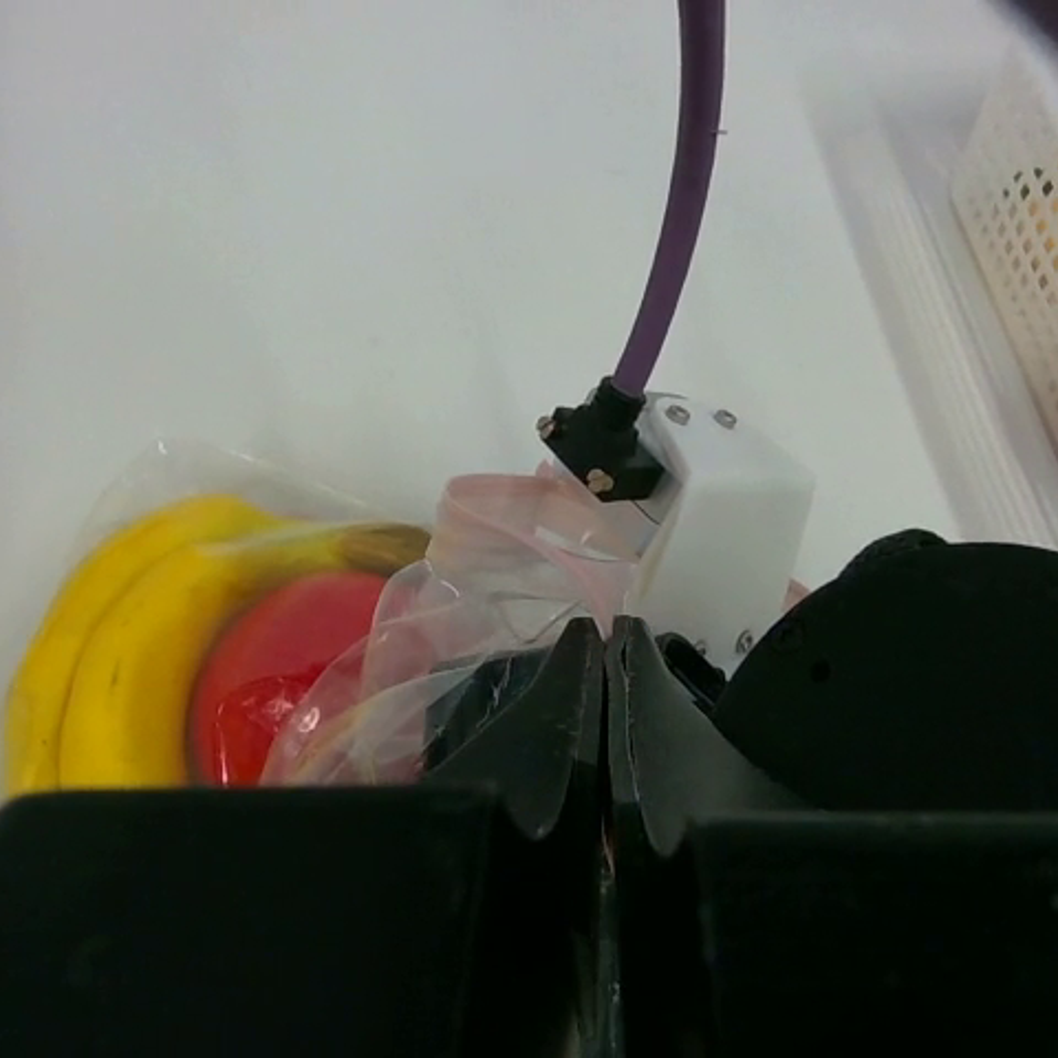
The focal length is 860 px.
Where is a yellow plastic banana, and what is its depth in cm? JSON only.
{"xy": [122, 728], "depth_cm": 24.0}
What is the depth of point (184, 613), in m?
0.259
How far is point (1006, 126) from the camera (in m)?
0.409
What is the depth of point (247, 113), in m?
0.383
